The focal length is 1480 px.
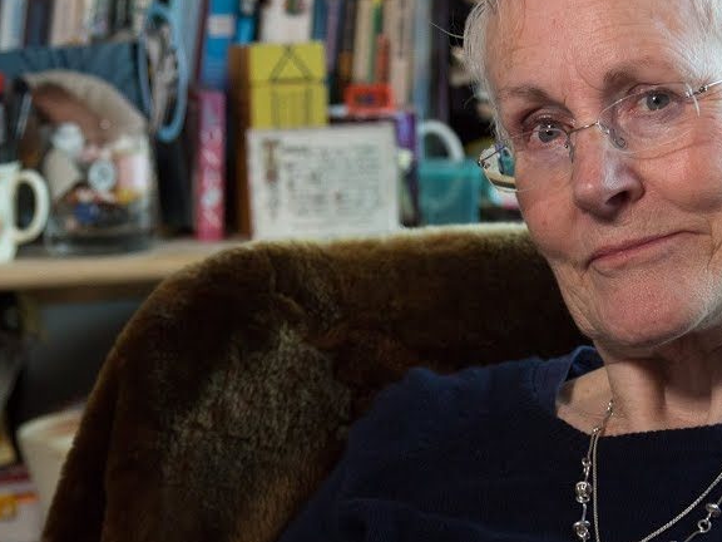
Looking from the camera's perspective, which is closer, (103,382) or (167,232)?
(103,382)

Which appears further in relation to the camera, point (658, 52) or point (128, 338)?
point (128, 338)

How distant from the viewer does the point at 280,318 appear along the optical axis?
1147 mm

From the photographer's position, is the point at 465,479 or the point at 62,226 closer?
the point at 465,479

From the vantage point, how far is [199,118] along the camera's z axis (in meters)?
1.81

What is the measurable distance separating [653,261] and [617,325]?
51mm

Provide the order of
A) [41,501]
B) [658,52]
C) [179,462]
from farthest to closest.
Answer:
[41,501] > [179,462] > [658,52]

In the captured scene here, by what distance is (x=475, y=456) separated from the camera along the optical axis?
1063mm

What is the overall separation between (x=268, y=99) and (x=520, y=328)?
702mm

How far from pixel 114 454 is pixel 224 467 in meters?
0.08

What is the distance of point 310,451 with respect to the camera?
115 cm

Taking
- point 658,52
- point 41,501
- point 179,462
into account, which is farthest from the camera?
point 41,501

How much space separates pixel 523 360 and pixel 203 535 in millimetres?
279

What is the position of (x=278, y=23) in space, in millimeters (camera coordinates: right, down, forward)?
(-105, -316, 1894)

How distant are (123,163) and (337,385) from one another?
646 millimetres

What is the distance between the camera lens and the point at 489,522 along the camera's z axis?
1.02 meters

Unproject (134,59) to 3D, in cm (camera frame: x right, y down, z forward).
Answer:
(-27, -25, 177)

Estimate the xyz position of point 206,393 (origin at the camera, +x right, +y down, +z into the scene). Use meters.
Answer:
(-0.12, 0.09, 1.12)

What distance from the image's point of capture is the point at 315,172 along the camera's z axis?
5.88 feet

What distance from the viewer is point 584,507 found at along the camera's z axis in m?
1.00

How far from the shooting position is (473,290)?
1.19 meters

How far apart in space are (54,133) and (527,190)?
0.84 metres

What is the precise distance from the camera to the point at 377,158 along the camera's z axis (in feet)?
5.94
